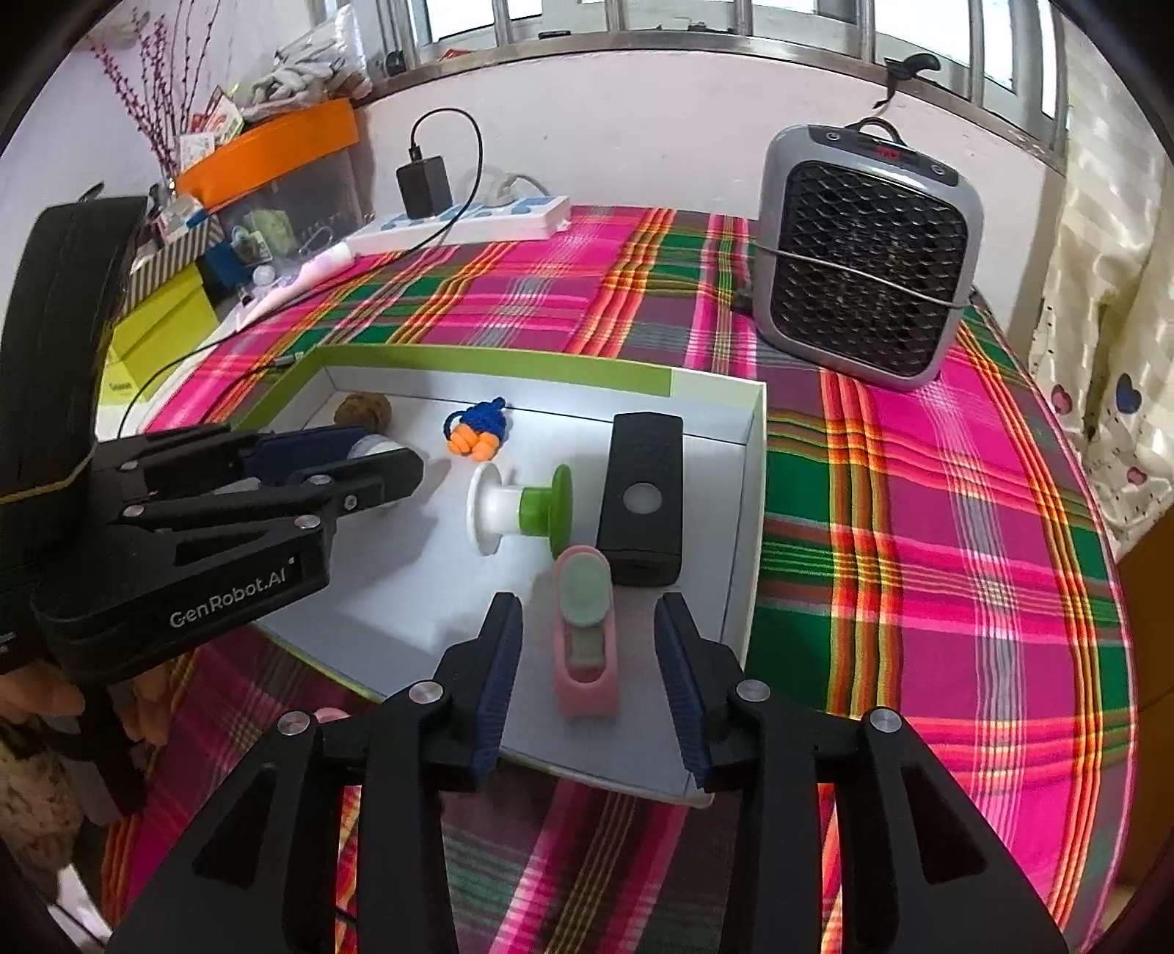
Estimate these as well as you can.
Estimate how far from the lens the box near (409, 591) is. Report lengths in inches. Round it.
6 in
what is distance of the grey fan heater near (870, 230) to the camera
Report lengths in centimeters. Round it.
15 cm
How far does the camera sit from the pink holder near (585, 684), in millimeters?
112 mm
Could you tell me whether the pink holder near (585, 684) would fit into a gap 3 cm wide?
yes
